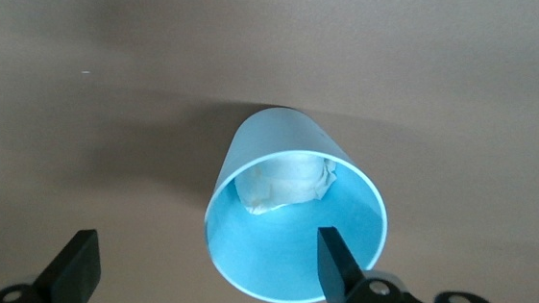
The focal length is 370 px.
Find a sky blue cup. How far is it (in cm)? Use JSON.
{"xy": [264, 252], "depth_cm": 19.0}
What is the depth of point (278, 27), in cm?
20.7
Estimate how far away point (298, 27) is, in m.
0.21
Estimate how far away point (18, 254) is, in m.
0.26
